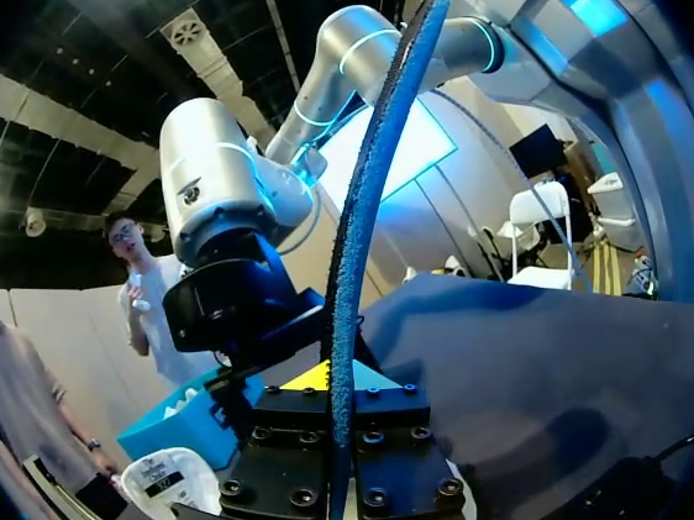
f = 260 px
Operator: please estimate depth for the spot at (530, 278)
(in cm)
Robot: 102.1 cm
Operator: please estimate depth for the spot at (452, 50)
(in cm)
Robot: 29.4 cm
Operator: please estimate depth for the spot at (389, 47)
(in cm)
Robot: 27.6 cm
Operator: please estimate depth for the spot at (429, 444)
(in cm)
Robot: 6.0 cm
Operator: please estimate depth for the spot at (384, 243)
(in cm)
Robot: 226.1 cm
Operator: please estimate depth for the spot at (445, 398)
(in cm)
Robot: 27.6 cm
